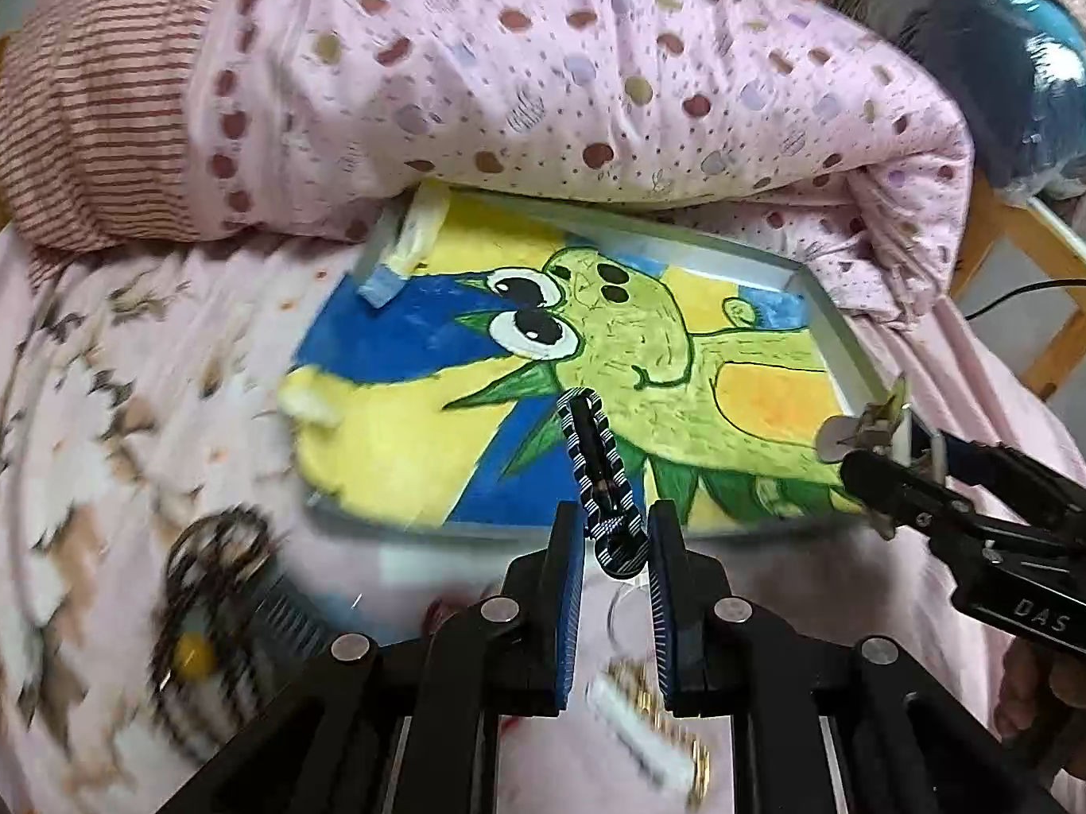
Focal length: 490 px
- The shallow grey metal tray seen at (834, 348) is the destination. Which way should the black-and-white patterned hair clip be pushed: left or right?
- Right
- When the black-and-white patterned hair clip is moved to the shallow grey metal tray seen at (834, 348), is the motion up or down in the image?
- Up
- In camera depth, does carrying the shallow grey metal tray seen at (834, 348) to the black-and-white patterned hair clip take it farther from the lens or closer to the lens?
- Closer
